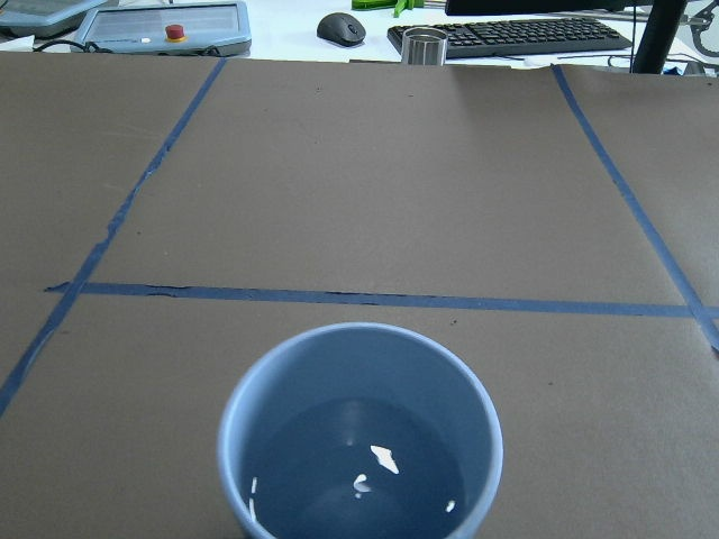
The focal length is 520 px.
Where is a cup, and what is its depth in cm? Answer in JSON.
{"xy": [361, 431], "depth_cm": 19.9}
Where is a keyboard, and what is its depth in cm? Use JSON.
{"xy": [540, 36], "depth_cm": 97.2}
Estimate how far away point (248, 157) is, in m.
0.462
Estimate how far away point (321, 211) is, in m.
0.404
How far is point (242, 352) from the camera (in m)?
0.298
